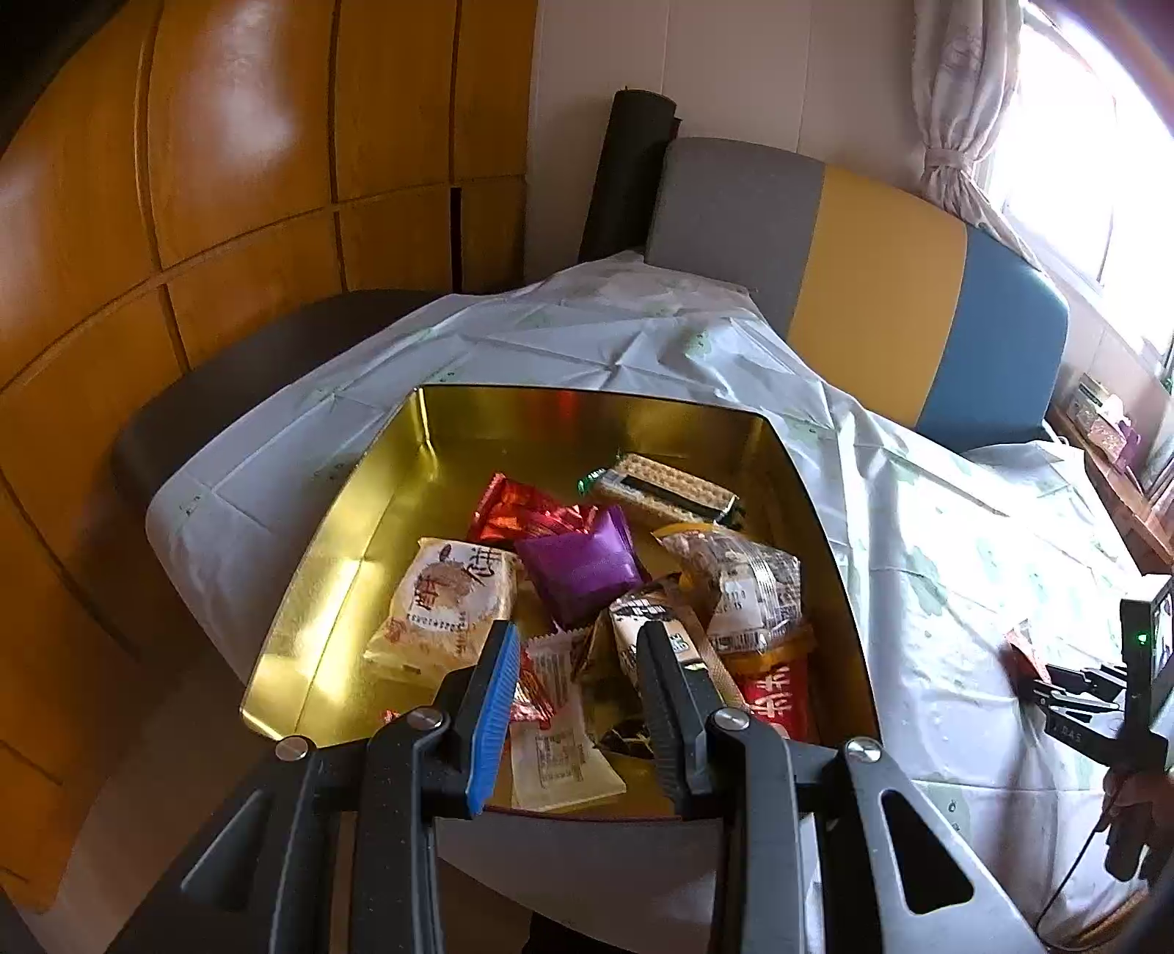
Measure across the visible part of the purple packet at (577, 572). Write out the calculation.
Physical size ≈ 5.6 cm
Edges: (536, 587), (634, 552)
Size in the image = √((634 - 536)² + (587 - 552)²) = 104 px
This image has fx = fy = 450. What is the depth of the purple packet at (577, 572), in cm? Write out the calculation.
Distance from the camera = focal length × physical size / size in the image = 450 × 5.6 / 104 = 24.2 cm
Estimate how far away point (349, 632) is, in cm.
22.7
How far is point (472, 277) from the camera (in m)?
1.152
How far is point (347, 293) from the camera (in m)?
0.683
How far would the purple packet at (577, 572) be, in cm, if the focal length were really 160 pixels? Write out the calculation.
Distance from the camera = focal length × physical size / size in the image = 160 × 5.6 / 104 = 8.6 cm
